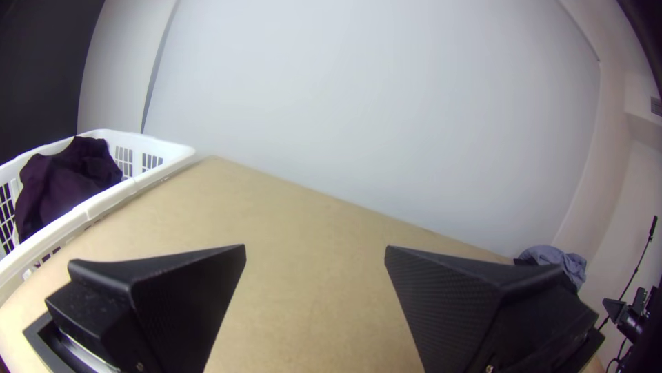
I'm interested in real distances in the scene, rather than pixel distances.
| pixel (137, 128) / pixel (334, 227) distance | 79.1 centimetres |
| depth to pixel (179, 250) | 23.7 centimetres |
| lens-to-pixel (139, 168) distance | 50.1 centimetres |
| deeper object, pixel (334, 227) vs pixel (137, 128) | pixel (137, 128) |
| measured distance pixel (139, 168) to pixel (131, 126) | 34.4 centimetres |
| pixel (238, 108) depth (from camera) | 63.6 centimetres |
